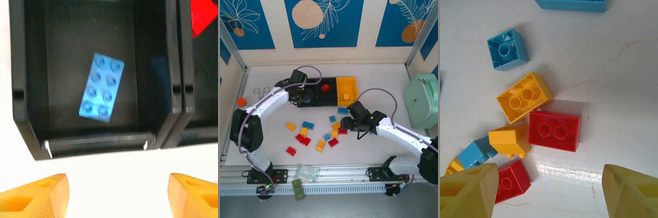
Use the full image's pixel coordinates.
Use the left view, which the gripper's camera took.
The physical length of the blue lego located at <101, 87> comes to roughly 6.5 cm.
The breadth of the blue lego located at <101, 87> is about 3.2 cm.
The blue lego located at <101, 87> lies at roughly 18.7 cm from the camera.
